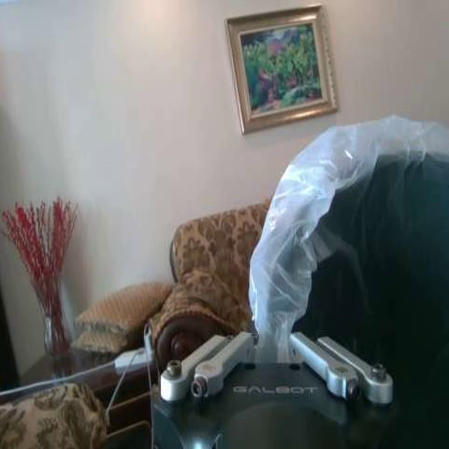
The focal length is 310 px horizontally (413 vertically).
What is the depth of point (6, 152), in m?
2.080
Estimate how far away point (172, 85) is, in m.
2.290
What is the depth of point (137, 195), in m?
2.237
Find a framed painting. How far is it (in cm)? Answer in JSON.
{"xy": [282, 65], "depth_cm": 243.8}
